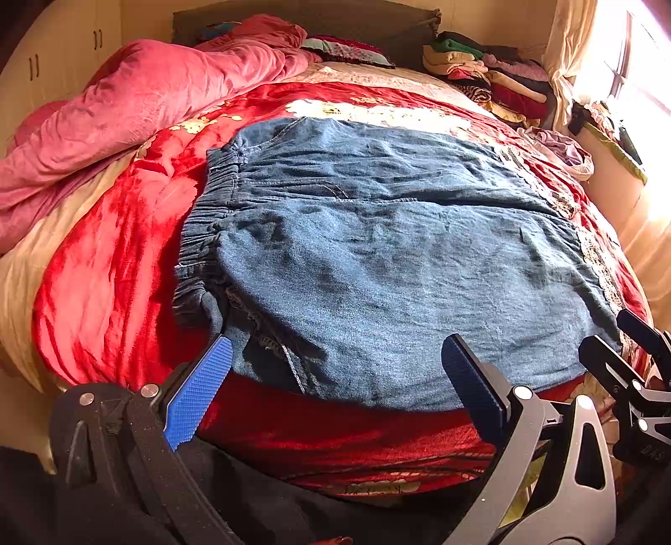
**Distance, the pink quilt located at x=139, y=109 to the spot at pixel x=183, y=234? (in centimeters) Answer in a sentence.**
The distance from the pink quilt located at x=139, y=109 to the spot at pixel x=183, y=234 is 33.6 cm.

**Tell me which of the pink quilt located at x=139, y=109 and the spot at pixel x=412, y=194 sits nearer to the lens. Answer in a sentence.**
Of the two, the pink quilt located at x=139, y=109 and the spot at pixel x=412, y=194, the one nearest the camera is the spot at pixel x=412, y=194.

**What's the depth of the spot at pixel x=339, y=66 in this frame? (in centimeters) Tell me briefly.**
The spot at pixel x=339, y=66 sits 111.0 cm from the camera.

**checking depth order, the spot at pixel x=183, y=234 or the spot at pixel x=212, y=124 nearer the camera? Answer in a sentence.**
For the spot at pixel x=183, y=234 versus the spot at pixel x=212, y=124, closer to the camera is the spot at pixel x=183, y=234.

**does the camera sit more than 10 cm from the spot at pixel x=263, y=178
(yes/no)**
Yes

**What's the depth to the spot at pixel x=425, y=185? (in centimeters) Tell me briefly.**
The depth of the spot at pixel x=425, y=185 is 23.8 cm.

**Say how far the spot at pixel x=339, y=66 is from the spot at pixel x=425, y=185. (in centimeters) Answer in a sentence.**
The estimated distance from the spot at pixel x=425, y=185 to the spot at pixel x=339, y=66 is 134.7 cm.

